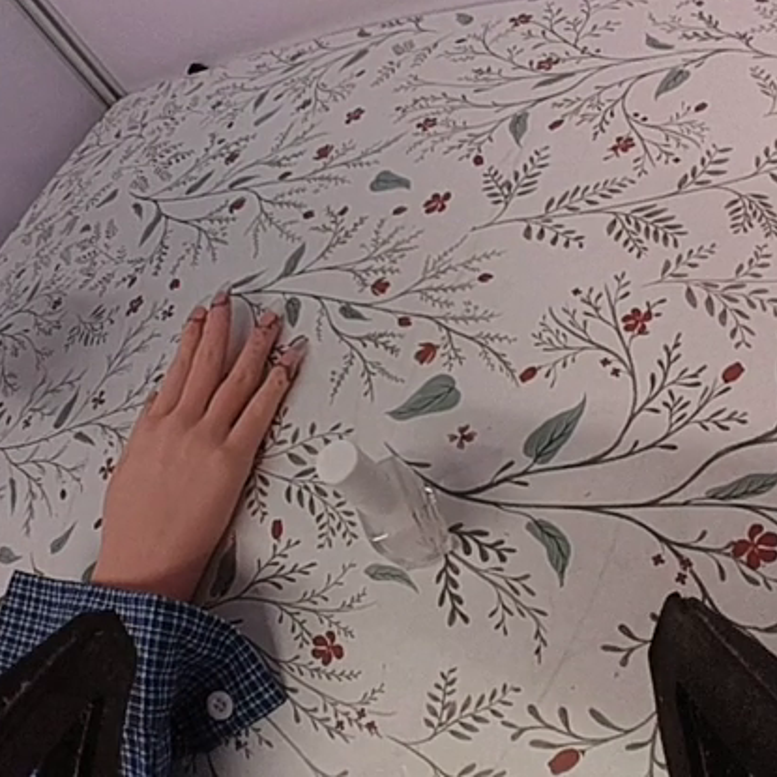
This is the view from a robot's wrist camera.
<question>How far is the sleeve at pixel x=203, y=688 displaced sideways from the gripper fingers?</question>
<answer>About 7 centimetres left.</answer>
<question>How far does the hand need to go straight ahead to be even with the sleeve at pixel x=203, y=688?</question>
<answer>That'd be 8 centimetres.</answer>
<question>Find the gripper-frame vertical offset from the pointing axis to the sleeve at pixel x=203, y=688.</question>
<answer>You'd move 15 centimetres down.</answer>
